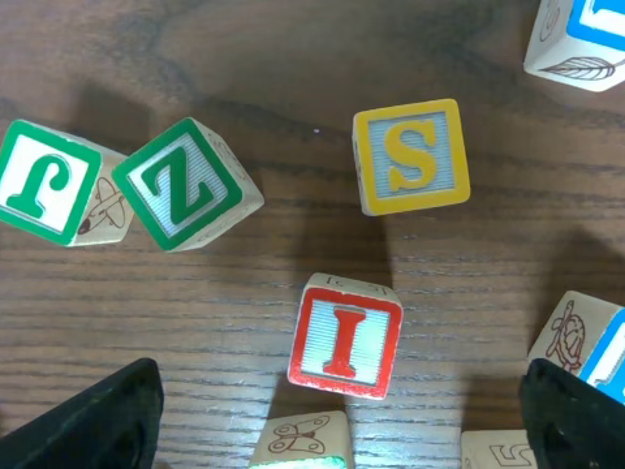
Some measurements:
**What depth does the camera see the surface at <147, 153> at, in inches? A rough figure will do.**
The surface at <147, 153> sits about 5 in away.

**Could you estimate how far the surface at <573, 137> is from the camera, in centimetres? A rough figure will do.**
Approximately 14 cm.

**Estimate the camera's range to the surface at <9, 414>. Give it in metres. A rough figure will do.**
The camera is 0.16 m from the surface at <9, 414>.

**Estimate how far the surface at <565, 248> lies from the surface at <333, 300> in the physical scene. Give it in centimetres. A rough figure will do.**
Roughly 9 cm in a straight line.

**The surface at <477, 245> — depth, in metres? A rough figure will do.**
Roughly 0.15 m.

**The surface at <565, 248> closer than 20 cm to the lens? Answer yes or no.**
Yes.

